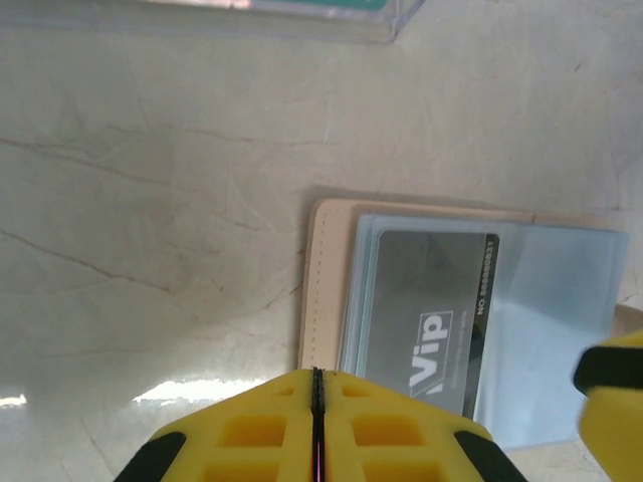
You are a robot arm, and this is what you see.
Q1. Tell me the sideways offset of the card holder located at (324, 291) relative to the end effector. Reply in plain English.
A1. Seen from the wrist camera, the card holder located at (324, 291) is offset from the fingertips by 2 mm right.

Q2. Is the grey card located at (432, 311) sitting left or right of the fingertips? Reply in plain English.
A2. Compared with the jaws, the grey card located at (432, 311) is off to the right.

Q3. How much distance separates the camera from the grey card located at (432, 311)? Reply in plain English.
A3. The camera is separated from the grey card located at (432, 311) by 136 mm.

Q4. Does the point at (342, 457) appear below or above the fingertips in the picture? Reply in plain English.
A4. In the picture, the point at (342, 457) is below the fingertips.

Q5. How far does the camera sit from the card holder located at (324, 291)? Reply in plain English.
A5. The card holder located at (324, 291) sits 122 mm from the camera.

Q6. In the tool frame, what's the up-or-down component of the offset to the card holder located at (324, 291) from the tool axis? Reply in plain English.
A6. From the hand camera's perspective, the card holder located at (324, 291) is offset from the gripper centerline by 5 mm up.

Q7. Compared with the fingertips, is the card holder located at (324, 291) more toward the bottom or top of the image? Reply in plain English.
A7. The card holder located at (324, 291) is closer to the top edge than the fingertips.

